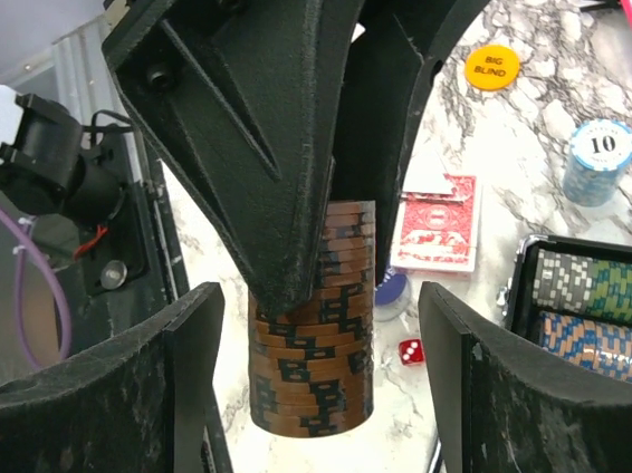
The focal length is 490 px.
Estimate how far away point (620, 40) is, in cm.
42.4
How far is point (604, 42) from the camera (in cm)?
42.7
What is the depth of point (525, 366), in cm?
8.1
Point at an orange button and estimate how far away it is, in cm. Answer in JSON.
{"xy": [491, 66], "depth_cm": 44.7}
